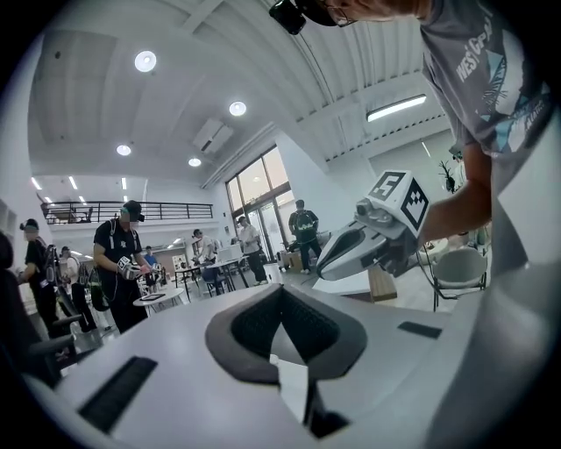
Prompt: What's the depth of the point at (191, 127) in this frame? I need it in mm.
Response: around 3442 mm

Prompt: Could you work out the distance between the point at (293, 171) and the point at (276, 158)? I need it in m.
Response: around 1.193 m

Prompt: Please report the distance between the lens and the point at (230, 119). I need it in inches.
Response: around 146.0 in

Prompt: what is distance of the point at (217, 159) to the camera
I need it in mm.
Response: around 5201 mm

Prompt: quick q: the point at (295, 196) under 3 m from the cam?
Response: no

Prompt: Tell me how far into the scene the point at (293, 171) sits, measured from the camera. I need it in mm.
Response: around 3993 mm

